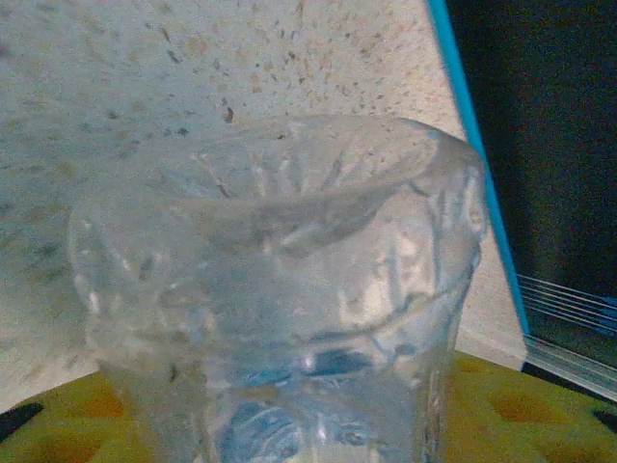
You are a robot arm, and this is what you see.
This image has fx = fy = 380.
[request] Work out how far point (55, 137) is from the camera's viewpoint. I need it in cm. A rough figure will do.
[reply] 8 cm
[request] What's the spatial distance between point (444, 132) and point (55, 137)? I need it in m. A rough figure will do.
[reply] 0.19 m
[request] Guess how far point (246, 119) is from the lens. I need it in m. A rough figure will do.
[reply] 0.11 m
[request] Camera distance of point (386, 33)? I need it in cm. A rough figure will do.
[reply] 15 cm
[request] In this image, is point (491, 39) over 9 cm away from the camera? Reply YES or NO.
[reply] YES
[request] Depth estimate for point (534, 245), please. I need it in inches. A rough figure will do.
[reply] 15 in
